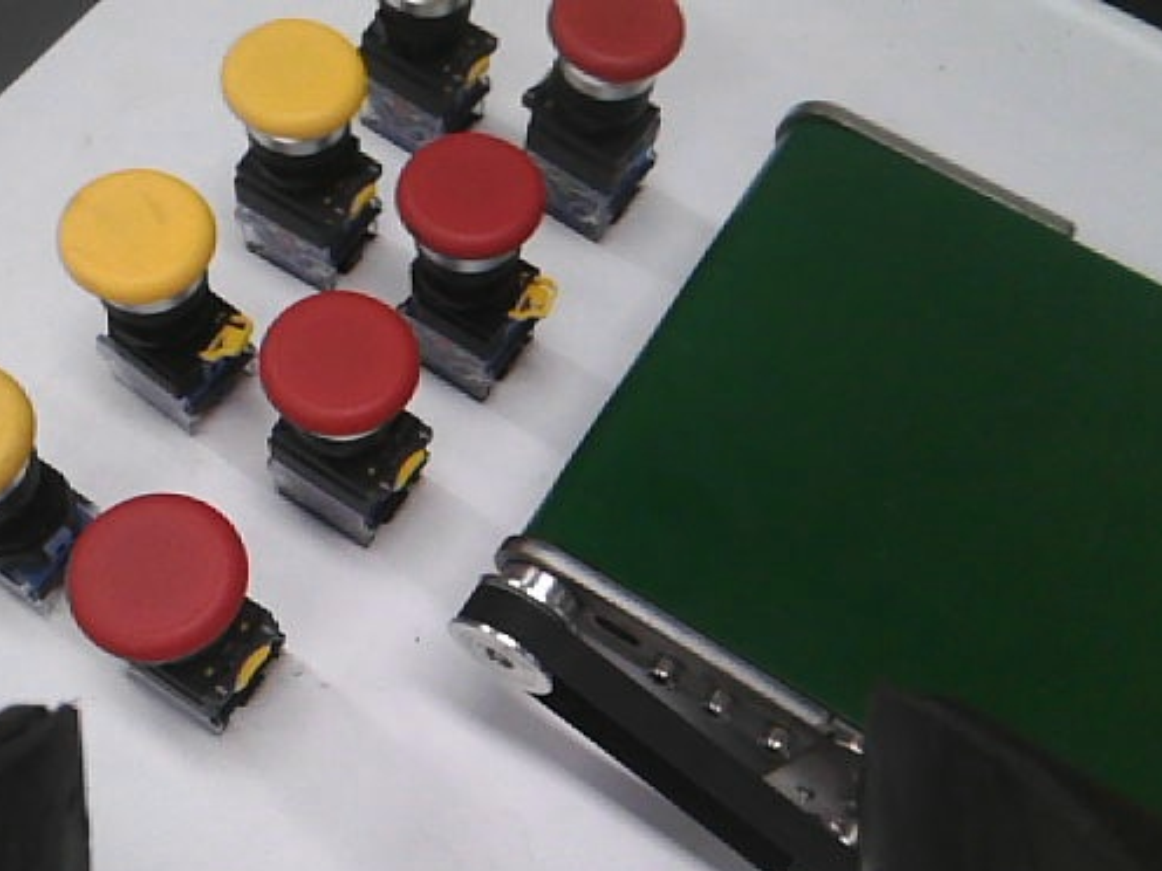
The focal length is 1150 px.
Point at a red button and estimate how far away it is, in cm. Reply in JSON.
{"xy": [155, 579], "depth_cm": 24.7}
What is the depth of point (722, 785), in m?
0.26
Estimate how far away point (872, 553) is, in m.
0.26
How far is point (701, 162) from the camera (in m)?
0.39
